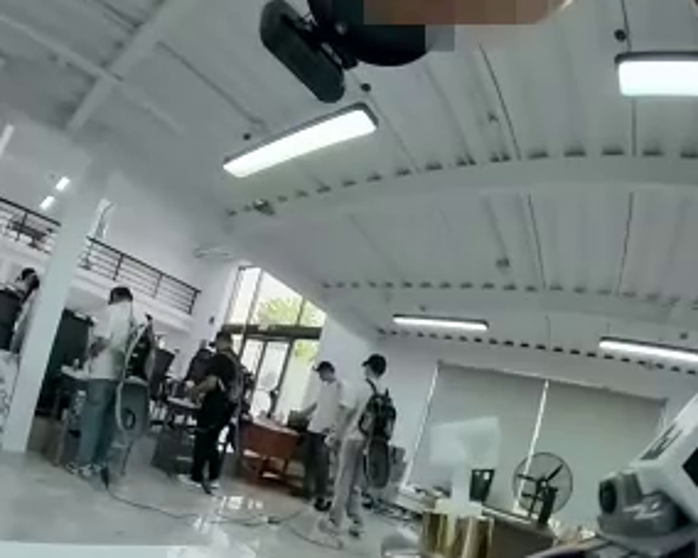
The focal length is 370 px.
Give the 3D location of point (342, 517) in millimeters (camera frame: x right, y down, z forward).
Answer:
(67, 2233, 3123)

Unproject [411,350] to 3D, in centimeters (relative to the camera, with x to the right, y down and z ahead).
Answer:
(97.1, 103.8, 579.9)

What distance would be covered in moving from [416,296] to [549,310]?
5.071 feet

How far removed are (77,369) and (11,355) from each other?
80.5 cm

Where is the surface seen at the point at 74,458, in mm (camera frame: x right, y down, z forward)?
(-2255, 1401, 2255)

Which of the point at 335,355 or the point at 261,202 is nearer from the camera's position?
the point at 261,202

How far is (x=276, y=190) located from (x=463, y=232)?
174.0cm

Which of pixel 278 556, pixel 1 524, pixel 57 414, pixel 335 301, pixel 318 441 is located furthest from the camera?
pixel 335 301

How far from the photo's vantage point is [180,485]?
279.2 centimetres

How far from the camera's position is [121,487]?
83.95 inches

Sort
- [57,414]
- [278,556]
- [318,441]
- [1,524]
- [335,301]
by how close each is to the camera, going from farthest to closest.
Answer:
[335,301] → [318,441] → [57,414] → [278,556] → [1,524]

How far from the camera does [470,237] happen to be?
3720 millimetres

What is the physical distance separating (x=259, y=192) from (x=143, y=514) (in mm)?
3067

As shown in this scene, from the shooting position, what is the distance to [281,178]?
3.442 meters

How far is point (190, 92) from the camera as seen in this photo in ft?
8.408

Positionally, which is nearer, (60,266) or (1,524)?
(1,524)

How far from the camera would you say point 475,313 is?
4.979m

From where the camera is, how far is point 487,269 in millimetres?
4171

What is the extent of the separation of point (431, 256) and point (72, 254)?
3.489 meters

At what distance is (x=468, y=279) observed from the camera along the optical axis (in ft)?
14.675

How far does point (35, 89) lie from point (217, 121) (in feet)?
5.018

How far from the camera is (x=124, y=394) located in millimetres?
2227

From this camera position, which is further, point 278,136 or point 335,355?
point 335,355
